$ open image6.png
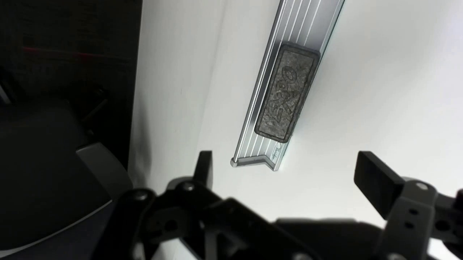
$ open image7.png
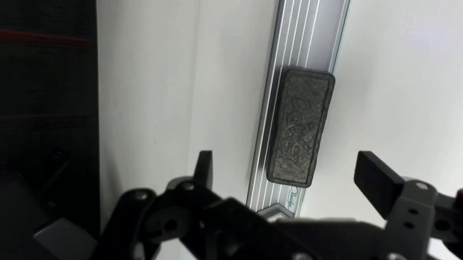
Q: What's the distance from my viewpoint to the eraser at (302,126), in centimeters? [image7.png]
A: 28.4
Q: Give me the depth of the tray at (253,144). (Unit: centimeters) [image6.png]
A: 41.8
